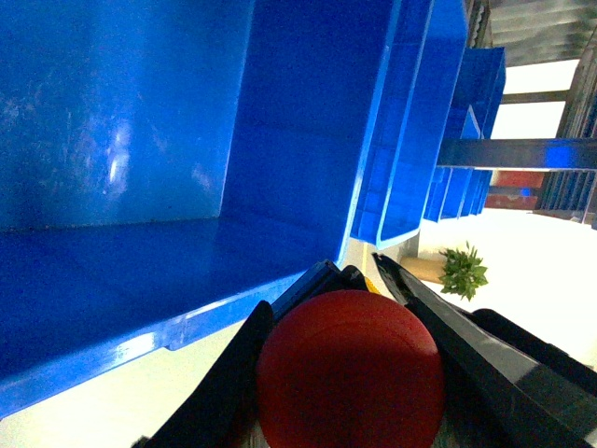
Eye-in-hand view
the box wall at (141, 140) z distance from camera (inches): 13.6
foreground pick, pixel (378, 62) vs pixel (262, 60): pixel (378, 62)
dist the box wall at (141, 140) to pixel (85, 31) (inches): 3.7
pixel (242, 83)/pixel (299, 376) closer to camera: pixel (299, 376)
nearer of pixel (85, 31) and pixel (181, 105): pixel (85, 31)
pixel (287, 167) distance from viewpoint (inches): 16.4
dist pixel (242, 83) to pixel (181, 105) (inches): 3.6
